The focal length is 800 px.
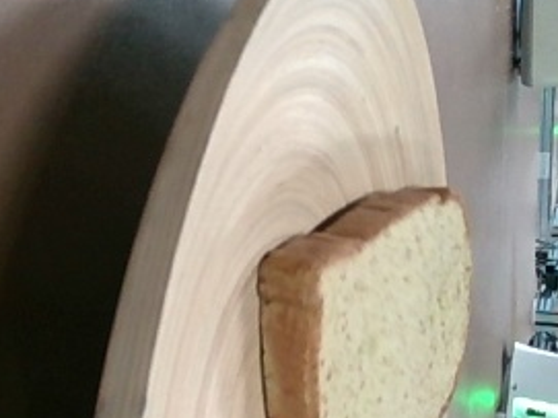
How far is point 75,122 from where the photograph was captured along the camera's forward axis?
0.585ft

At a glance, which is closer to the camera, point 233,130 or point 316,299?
point 233,130

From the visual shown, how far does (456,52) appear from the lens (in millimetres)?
701

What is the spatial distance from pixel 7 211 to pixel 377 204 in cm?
16.8

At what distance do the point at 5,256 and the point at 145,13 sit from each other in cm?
8.3

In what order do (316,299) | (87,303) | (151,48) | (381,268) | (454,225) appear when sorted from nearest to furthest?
(87,303), (151,48), (316,299), (381,268), (454,225)

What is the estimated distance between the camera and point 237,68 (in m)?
0.158

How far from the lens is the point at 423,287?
31.0 centimetres

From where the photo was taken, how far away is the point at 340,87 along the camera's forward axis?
25.8cm

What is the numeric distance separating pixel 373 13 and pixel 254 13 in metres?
0.098

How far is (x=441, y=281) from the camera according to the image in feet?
1.077

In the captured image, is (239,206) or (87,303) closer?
(87,303)

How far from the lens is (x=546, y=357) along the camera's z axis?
1.121m

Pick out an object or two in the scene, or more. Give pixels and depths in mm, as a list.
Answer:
- plate (299,147): 244 mm
- toast (381,351): 281 mm

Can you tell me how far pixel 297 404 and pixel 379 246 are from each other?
0.060 meters

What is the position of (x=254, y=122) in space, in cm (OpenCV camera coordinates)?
(-0.7, -2.2, 20.6)

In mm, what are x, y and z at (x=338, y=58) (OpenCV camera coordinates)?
(17, -45, 250)

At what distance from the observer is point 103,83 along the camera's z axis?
19.0 centimetres
